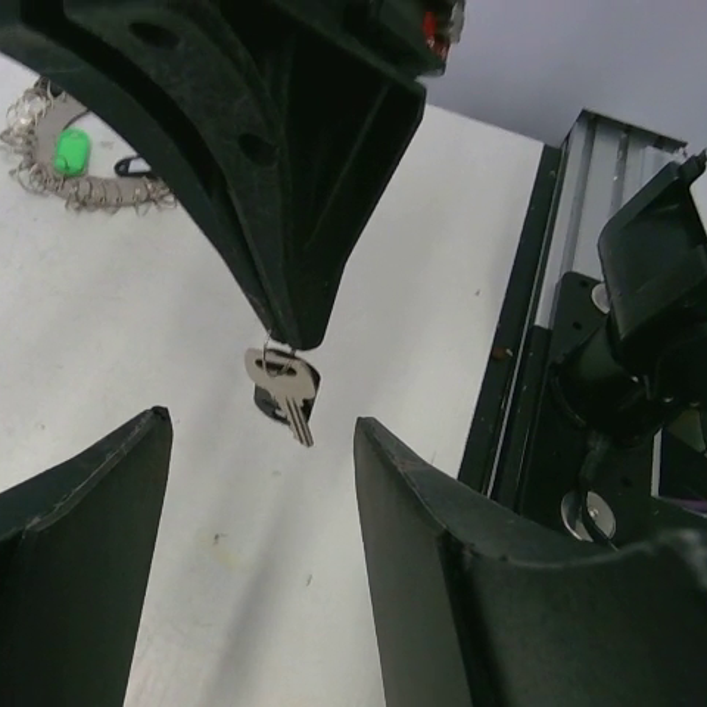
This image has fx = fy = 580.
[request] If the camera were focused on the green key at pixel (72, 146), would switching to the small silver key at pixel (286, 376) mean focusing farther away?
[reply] no
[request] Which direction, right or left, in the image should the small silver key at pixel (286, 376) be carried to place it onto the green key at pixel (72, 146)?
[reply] left
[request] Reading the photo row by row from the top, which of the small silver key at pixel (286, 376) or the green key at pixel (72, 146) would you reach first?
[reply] the green key
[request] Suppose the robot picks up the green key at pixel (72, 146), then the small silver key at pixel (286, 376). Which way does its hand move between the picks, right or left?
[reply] right
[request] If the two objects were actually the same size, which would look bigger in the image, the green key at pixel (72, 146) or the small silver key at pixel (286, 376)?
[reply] the small silver key
